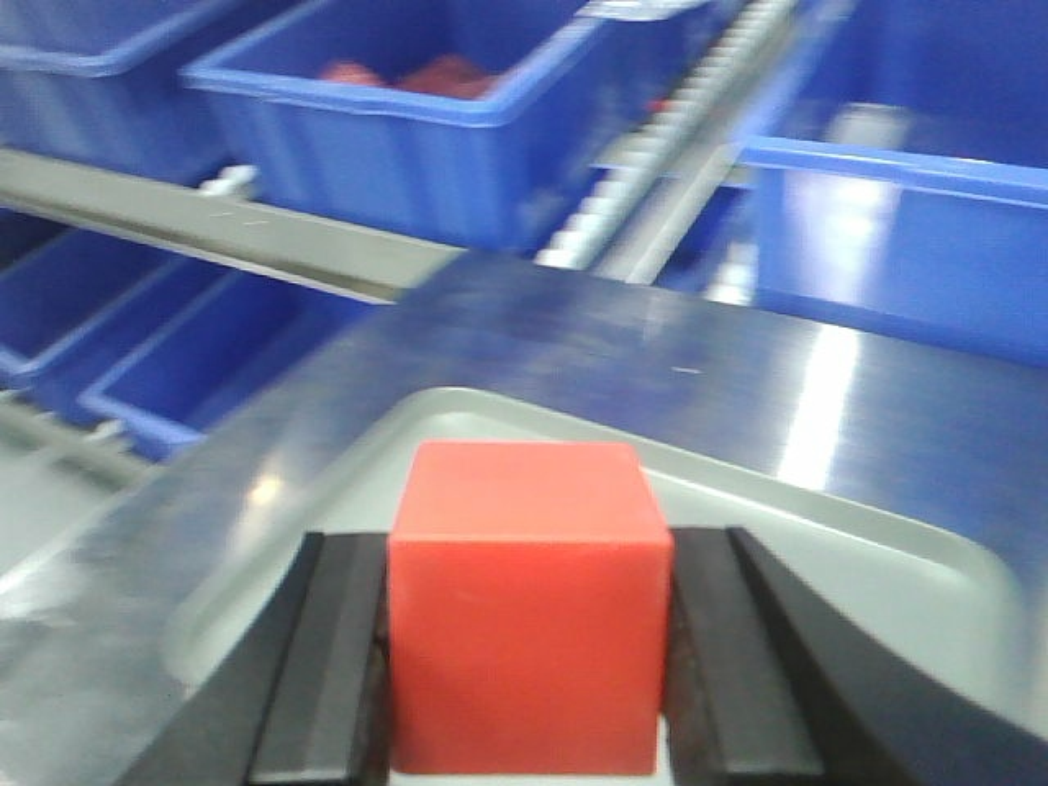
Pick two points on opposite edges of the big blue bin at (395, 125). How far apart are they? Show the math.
Physical span ≈ 40.0 cm
Endpoints: (223, 125), (624, 125)
Apparent span = 624 − 223 = 401 px
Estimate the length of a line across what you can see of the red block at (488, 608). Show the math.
Physical span ≈ 3.5 cm
Endpoints: (390, 608), (667, 608)
Apparent span = 667 − 390 = 277 px
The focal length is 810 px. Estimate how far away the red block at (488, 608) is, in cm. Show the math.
Depth = focal length × physical span / apparent span = 810 × 3.5 / 277 = 10.2 cm
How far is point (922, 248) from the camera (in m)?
0.565
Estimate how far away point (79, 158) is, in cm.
100.4
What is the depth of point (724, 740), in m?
0.090
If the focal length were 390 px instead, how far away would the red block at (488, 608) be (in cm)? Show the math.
Depth = focal length × physical span / apparent span = 390 × 3.5 / 277 = 4.9 cm
